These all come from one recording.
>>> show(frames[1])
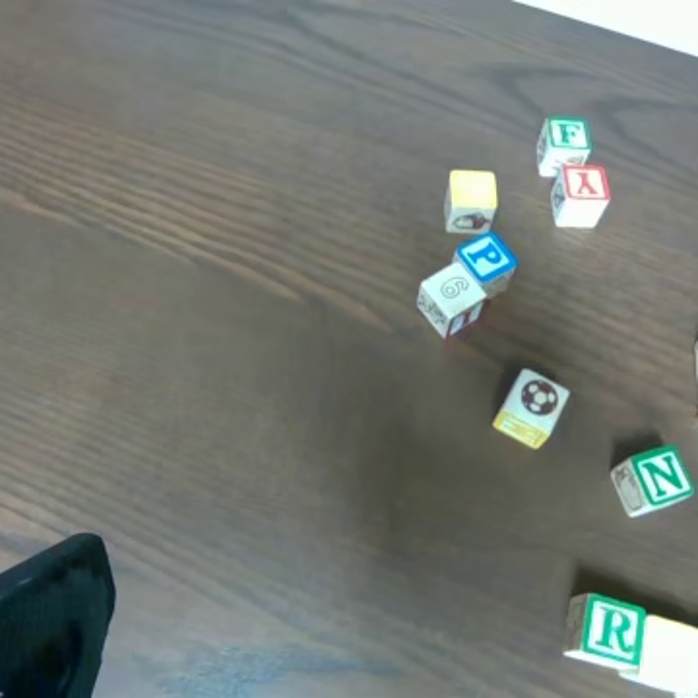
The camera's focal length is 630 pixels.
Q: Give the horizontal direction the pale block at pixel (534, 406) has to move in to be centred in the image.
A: left
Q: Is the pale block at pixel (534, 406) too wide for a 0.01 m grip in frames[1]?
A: yes
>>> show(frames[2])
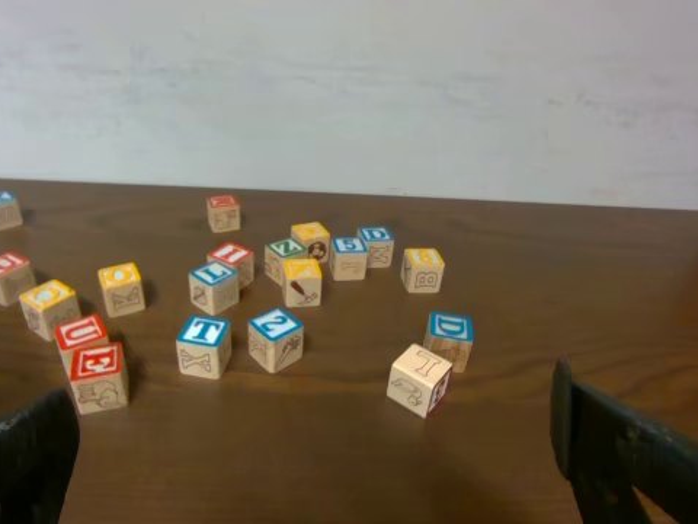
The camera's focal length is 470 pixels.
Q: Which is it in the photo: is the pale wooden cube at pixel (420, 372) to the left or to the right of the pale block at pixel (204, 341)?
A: right
